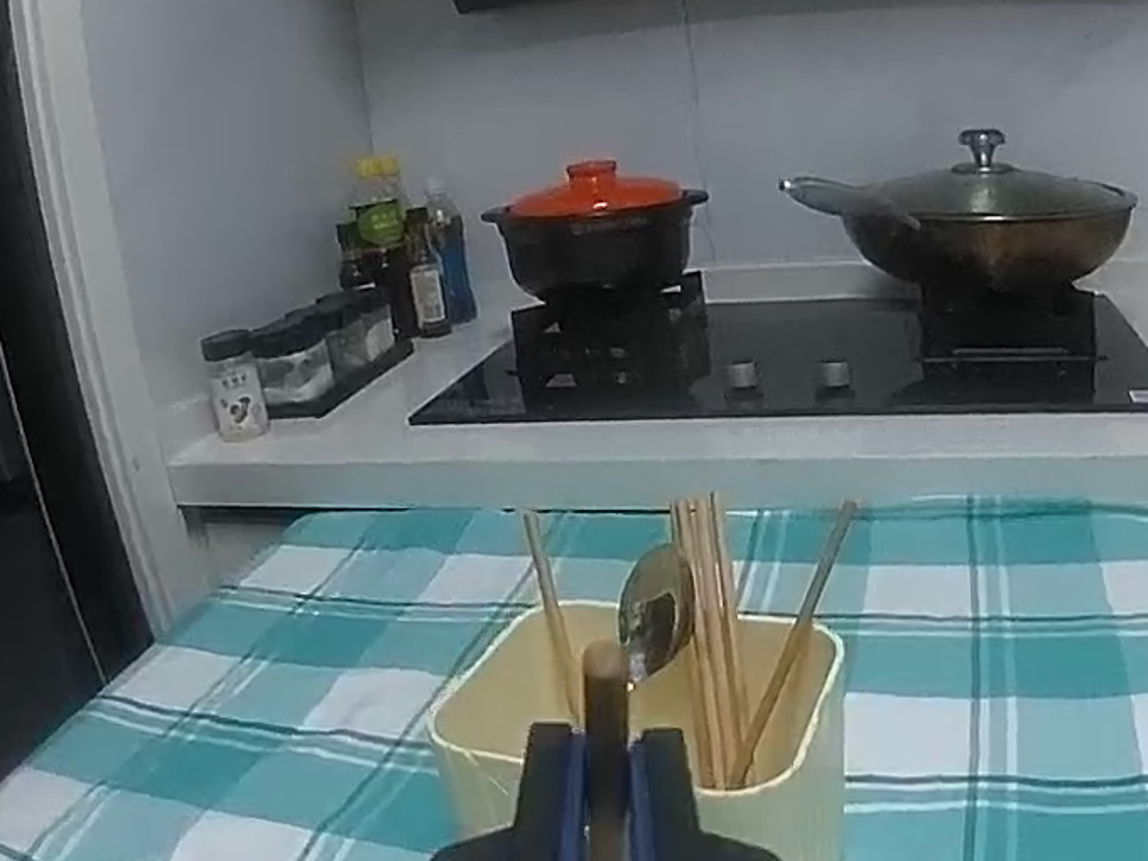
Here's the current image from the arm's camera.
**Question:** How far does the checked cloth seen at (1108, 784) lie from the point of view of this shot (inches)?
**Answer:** 19.2 inches

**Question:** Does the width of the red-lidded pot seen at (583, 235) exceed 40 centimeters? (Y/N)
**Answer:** N

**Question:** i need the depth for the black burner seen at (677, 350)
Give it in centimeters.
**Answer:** 109.8 centimeters

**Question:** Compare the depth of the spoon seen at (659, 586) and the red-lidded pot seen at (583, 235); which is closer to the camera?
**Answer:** The spoon

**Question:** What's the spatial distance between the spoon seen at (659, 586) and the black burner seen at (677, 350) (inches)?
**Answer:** 25.5 inches

